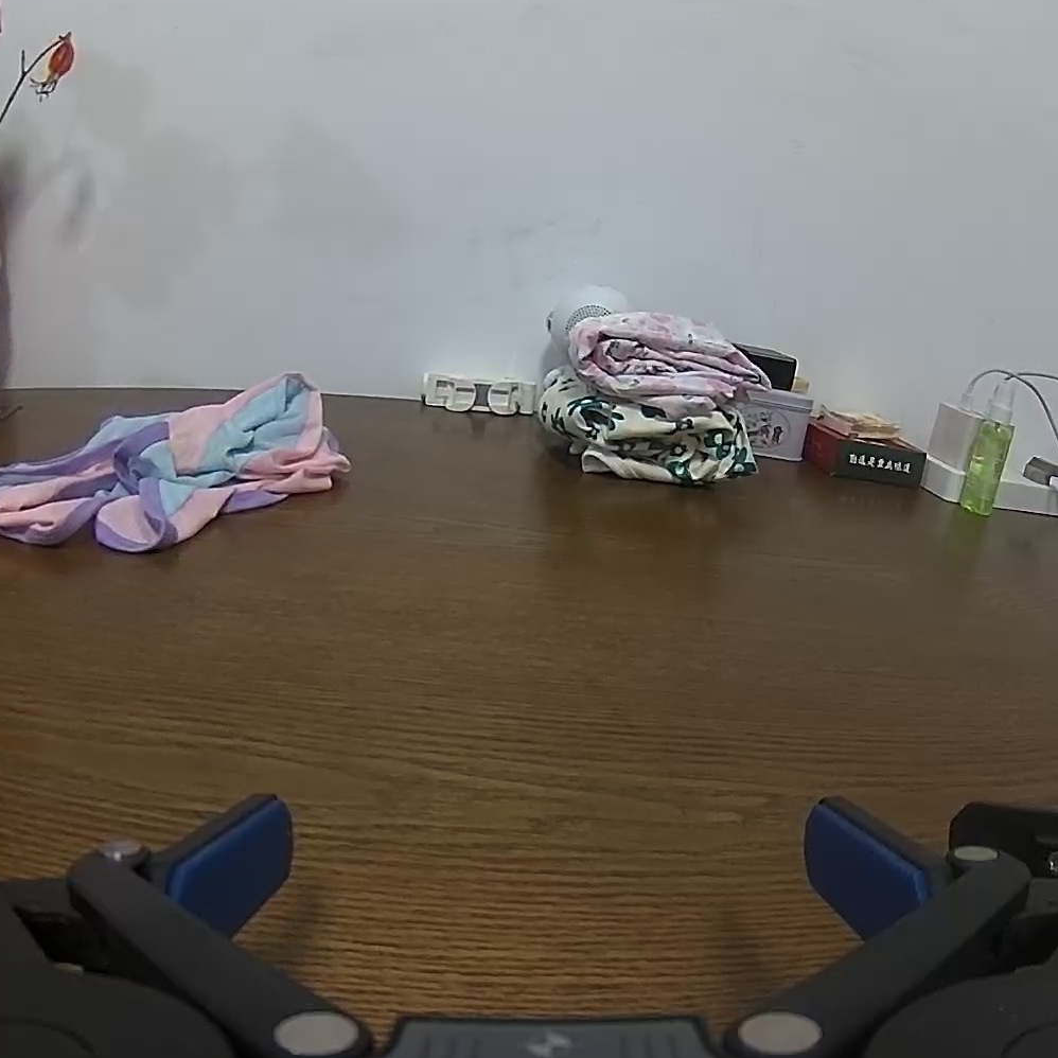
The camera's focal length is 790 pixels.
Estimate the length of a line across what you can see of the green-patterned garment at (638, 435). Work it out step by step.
True size ~ 17.0 cm
Edge pixels: (538, 409), (755, 466)
Apparent size = sqrt((755 - 538)**2 + (466 - 409)**2) = 224 px
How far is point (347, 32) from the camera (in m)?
0.587
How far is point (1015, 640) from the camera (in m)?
0.402
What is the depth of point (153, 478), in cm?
39.9
